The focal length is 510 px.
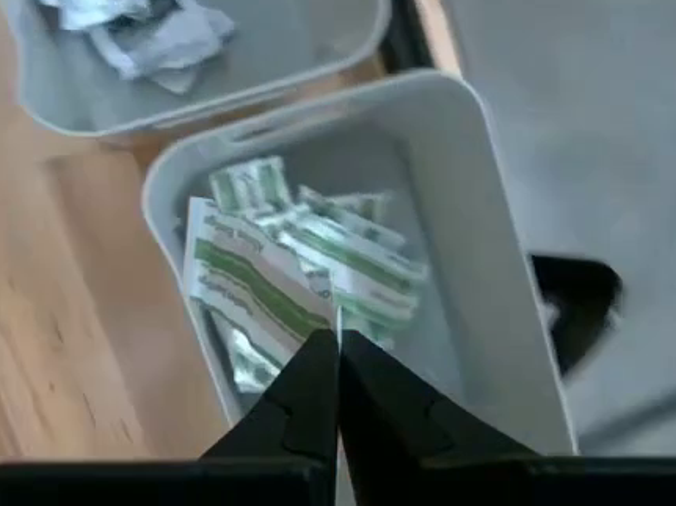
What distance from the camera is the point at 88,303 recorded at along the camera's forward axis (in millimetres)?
245

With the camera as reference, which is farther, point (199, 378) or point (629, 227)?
point (629, 227)

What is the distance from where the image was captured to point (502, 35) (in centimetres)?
121.1

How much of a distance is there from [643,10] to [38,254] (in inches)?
59.74

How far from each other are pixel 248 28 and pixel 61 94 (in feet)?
0.313

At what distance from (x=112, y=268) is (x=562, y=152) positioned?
1238mm

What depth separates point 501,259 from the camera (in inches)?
8.91

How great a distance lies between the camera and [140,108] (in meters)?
0.240

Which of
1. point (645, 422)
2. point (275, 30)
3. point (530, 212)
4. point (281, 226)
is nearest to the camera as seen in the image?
point (281, 226)

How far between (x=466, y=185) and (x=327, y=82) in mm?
91

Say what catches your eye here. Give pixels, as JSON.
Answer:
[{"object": "green-striped strip", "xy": [245, 281]}]

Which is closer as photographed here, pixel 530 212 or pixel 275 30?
pixel 275 30

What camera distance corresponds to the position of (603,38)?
50.65 inches

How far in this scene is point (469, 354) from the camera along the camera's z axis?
0.277 meters

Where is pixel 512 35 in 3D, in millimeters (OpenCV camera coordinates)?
(399, -504, 1218)

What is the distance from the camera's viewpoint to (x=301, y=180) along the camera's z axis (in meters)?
0.254

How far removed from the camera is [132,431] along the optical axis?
254 millimetres

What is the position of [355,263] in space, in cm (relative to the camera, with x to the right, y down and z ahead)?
(0.7, 0.5, 23.4)
